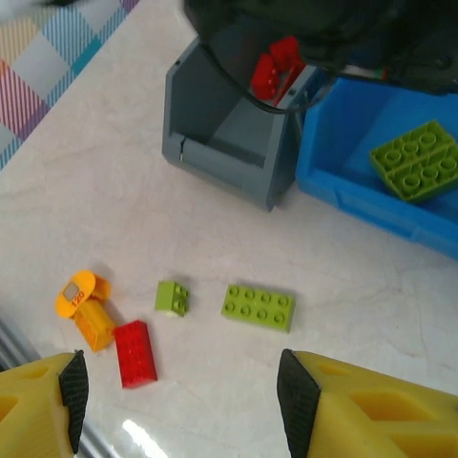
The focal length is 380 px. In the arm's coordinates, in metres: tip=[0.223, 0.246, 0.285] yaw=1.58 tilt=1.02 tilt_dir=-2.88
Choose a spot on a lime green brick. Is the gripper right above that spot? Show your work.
Lime green brick: at (261, 307)
Where the gripper would land: (307, 418)
Error right in the picture ≈ -0.023 m
Error up in the picture ≈ 0.094 m
Picture right, in the arm's axes = (cos(yaw), sin(yaw)) = (cos(1.58), sin(1.58)) = (-0.009, 1.000)
Picture up, in the arm's axes = (-sin(yaw), cos(yaw)) = (-1.000, -0.009)
Move = error right × picture right + error up × picture up = -0.023 × (-0.009, 1.000) + 0.094 × (-1.000, -0.009) = (-0.094, -0.024) m
New position = tip + move = (0.223, 0.246) + (-0.094, -0.024) = (0.129, 0.222) m
Length of the move = √((-0.094)² + (-0.024)²) = 0.097 m
Lined up (within 0.02 m)? 0.097 ≥ 0.02, so no
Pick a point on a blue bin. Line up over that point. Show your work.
Blue bin: at (362, 114)
Where the gripper would land: (307, 418)
Error right in the picture ≈ 0.103 m
Error up in the picture ≈ 0.266 m
Picture right, in the arm's axes = (cos(yaw), sin(yaw)) = (cos(1.58), sin(1.58)) = (-0.009, 1.000)
Picture up, in the arm's axes = (-sin(yaw), cos(yaw)) = (-1.000, -0.009)
Move = error right × picture right + error up × picture up = 0.103 × (-0.009, 1.000) + 0.266 × (-1.000, -0.009) = (-0.267, 0.101) m
New position = tip + move = (0.223, 0.246) + (-0.267, 0.101) = (-0.044, 0.347) m
Length of the move = √((-0.267)² + 0.101²) = 0.285 m
Lined up before the move (within 0.02 m)? 0.285 ≥ 0.02, so no
